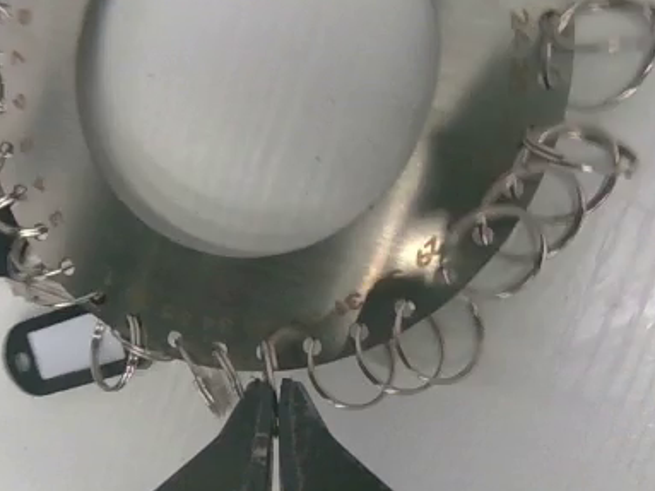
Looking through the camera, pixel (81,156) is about 171 mm away.
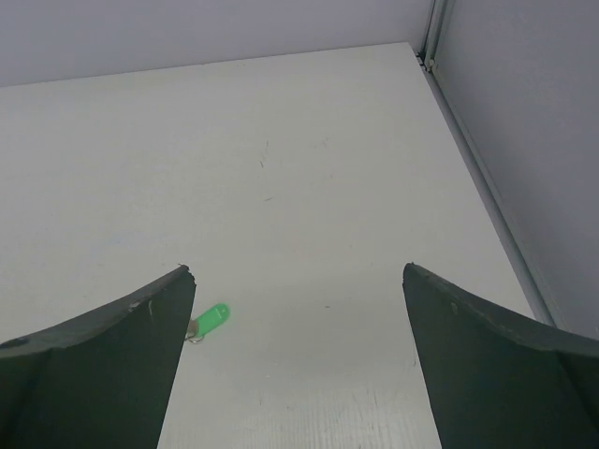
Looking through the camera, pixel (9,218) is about 508 mm away.
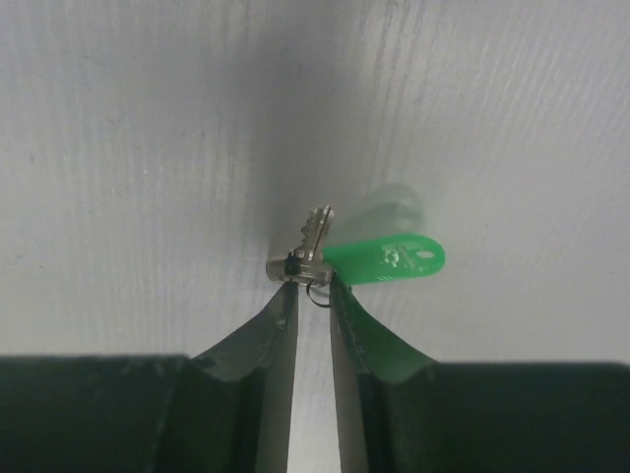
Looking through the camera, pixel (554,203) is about 139 mm away.
